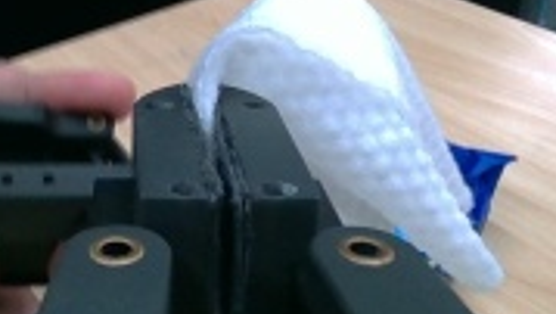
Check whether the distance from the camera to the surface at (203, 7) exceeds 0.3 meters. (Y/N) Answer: Y
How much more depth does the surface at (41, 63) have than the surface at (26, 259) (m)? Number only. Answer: 0.329
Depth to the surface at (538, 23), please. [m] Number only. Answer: 1.675
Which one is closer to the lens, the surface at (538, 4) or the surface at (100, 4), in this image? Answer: surface at (100, 4)
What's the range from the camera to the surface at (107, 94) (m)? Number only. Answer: 0.180
